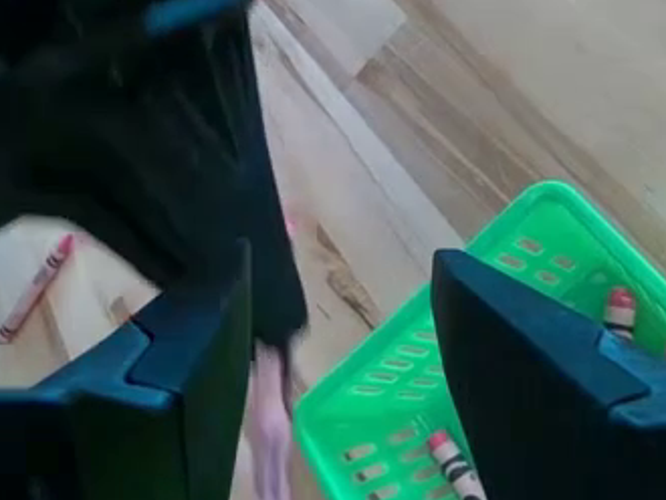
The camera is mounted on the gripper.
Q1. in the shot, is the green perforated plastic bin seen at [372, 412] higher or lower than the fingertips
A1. Lower

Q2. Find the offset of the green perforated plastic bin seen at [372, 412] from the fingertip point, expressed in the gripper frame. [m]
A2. Right by 0.01 m; down by 0.10 m; forward by 0.08 m

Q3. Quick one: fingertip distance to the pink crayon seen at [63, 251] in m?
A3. 0.32 m

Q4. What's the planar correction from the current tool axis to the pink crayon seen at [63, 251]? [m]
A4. Left by 0.15 m; down by 0.13 m

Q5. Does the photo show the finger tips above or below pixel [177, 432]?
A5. Above

